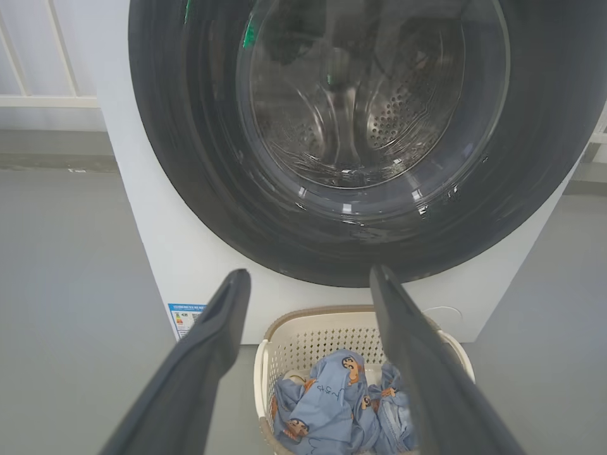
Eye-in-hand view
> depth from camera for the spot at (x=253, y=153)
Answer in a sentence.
The spot at (x=253, y=153) has a depth from the camera of 39.0 centimetres.
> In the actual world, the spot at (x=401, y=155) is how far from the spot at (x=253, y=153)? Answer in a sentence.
The segment joining the spot at (x=401, y=155) and the spot at (x=253, y=153) has a length of 19.7 centimetres.
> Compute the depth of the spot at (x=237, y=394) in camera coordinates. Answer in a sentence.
In camera coordinates, the spot at (x=237, y=394) has a depth of 53.7 centimetres.
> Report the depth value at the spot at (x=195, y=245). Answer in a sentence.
The camera is separated from the spot at (x=195, y=245) by 45.4 centimetres.
